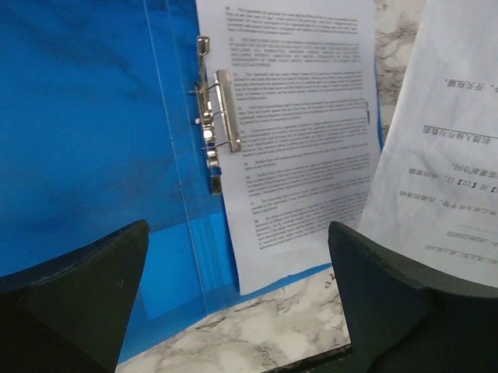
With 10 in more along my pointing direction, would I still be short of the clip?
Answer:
Nope.
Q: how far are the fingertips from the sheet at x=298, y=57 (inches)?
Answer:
Around 8.8 in.
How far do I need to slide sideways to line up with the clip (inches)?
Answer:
Left 0.5 in.
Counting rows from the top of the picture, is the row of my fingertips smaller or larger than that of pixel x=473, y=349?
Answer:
Smaller.
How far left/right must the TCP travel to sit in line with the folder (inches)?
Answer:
Left 4.2 in.
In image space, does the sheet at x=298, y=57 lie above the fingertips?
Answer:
Yep.
